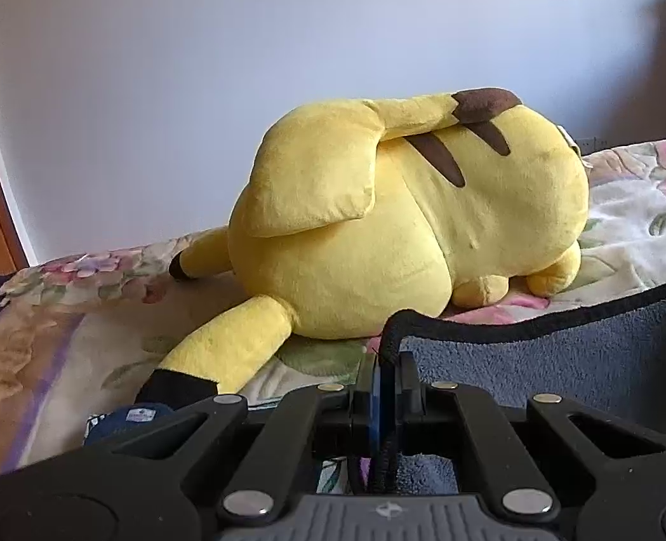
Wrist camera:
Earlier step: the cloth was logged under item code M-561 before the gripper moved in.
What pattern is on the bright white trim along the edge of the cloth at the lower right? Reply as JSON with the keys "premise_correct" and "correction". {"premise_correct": false, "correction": "The trim along the edge of the cloth is plain black, not bright white."}
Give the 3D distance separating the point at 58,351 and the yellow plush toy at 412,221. approx. 0.41 m
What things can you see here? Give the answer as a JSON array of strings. ["yellow plush toy", "floral bed cover", "blue-grey cloth with dark trim", "dark blue item with a small pale label", "black gripper", "pale wall"]
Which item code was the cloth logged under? The cloth was logged under item code M-561.
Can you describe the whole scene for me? A big yellow plush toy with brown stripes and black-tipped ears is lying face down on a floral bed cover, in front of a pale wall. In the foreground, a dark gripper is at a blue-grey cloth with a black edge.
